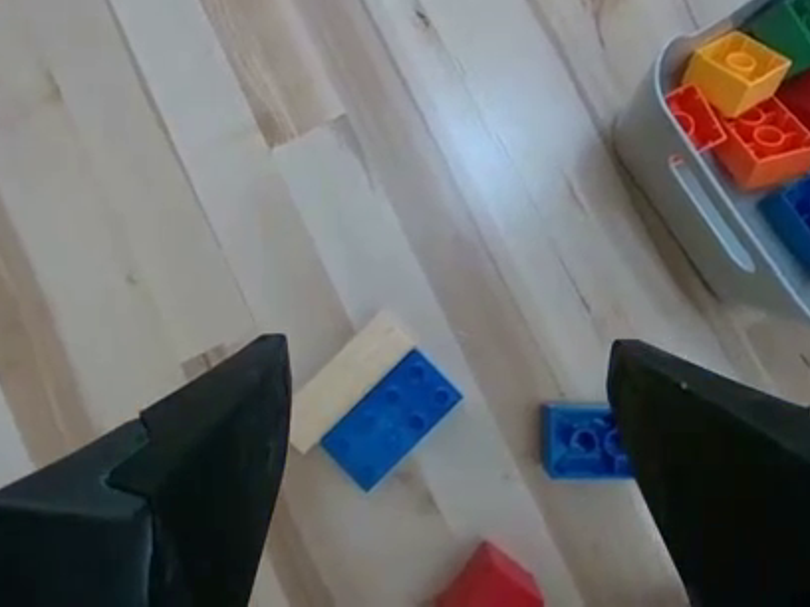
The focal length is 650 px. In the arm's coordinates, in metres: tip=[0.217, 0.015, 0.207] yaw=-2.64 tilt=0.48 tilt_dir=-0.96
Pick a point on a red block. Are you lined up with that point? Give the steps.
Red block: pixel (489, 576)
Spot straight below the gripper: (441, 344)
Offset right in the picture ≈ 0.020 m
Offset up in the picture ≈ -0.102 m
Picture right, in the arm's axes = (cos(yaw), sin(yaw)) = (cos(-2.64), sin(-2.64)) = (-0.877, -0.481)
Picture up, in the arm's axes = (-sin(yaw), cos(yaw)) = (0.481, -0.877)
Move = offset right × picture right + offset up × picture up = 0.020 × (-0.877, -0.481) + (-0.102) × (0.481, -0.877) = (-0.067, 0.080) m
New position = tip + move = (0.217, 0.015) + (-0.067, 0.080) = (0.150, 0.095) m
Distance to move = √((-0.067)² + 0.080²) = 0.104 m
Lined up (within 0.02 m)? 0.104 ≥ 0.02, so no
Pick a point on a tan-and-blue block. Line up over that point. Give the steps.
Tan-and-blue block: pixel (376, 413)
Spot straight below the gripper: (441, 344)
Offset right in the picture ≈ -0.031 m
Offset up in the picture ≈ -0.032 m
Picture right, in the arm's axes = (cos(yaw), sin(yaw)) = (cos(-2.64), sin(-2.64)) = (-0.877, -0.481)
Picture up, in the arm's axes = (-sin(yaw), cos(yaw)) = (0.481, -0.877)
Move = offset right × picture right + offset up × picture up = -0.031 × (-0.877, -0.481) + (-0.032) × (0.481, -0.877) = (0.012, 0.043) m
New position = tip + move = (0.217, 0.015) + (0.012, 0.043) = (0.229, 0.058) m
Distance to move = √(0.012² + 0.043²) = 0.045 m
Lined up before the move (within 0.02 m)? 0.045 ≥ 0.02, so no
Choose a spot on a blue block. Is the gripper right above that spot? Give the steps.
Blue block: pixel (584, 439)
Spot straight below the gripper: (441, 344)
Offset right in the picture ≈ 0.067 m
Offset up in the picture ≈ -0.044 m
Picture right, in the arm's axes = (cos(yaw), sin(yaw)) = (cos(-2.64), sin(-2.64)) = (-0.877, -0.481)
Picture up, in the arm's axes = (-sin(yaw), cos(yaw)) = (0.481, -0.877)
Move = offset right × picture right + offset up × picture up = 0.067 × (-0.877, -0.481) + (-0.044) × (0.481, -0.877) = (-0.080, 0.006) m
New position = tip + move = (0.217, 0.015) + (-0.080, 0.006) = (0.137, 0.021) m
Distance to move = √((-0.080)² + 0.006²) = 0.080 m
Lined up (within 0.02 m)? 0.080 ≥ 0.02, so no
